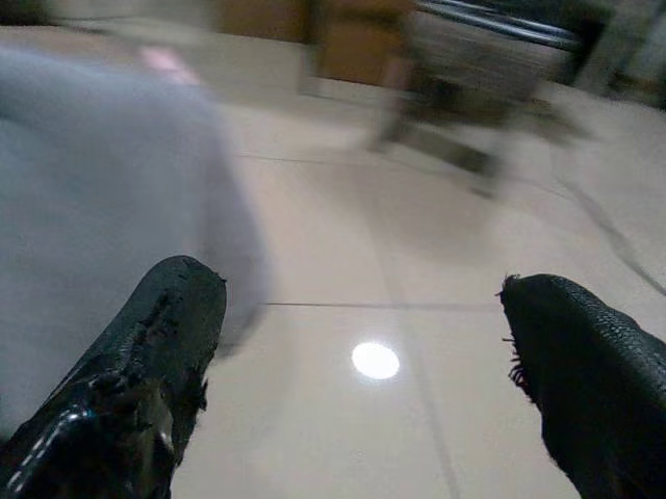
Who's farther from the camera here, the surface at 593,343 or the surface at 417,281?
The surface at 417,281

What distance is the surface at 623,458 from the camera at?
6.5 centimeters

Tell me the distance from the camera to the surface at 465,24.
105.2 centimeters

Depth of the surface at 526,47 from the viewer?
100.7 centimeters

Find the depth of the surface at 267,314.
81.7 centimeters

